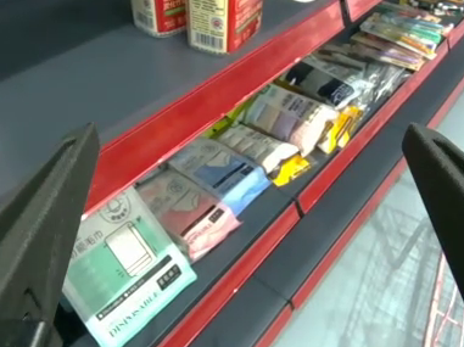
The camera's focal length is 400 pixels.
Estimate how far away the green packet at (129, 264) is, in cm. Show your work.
True span ≈ 17.1 cm
Endpoints: (73, 306), (168, 235)
Apparent span = √((168 - 73)² + (306 - 235)²) = 119 px
Depth = focal length · true span / apparent span = 400 · 17.1 / 119 = 57.5 cm
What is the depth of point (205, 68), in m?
0.369
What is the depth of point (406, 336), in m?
1.107
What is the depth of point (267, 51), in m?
0.405
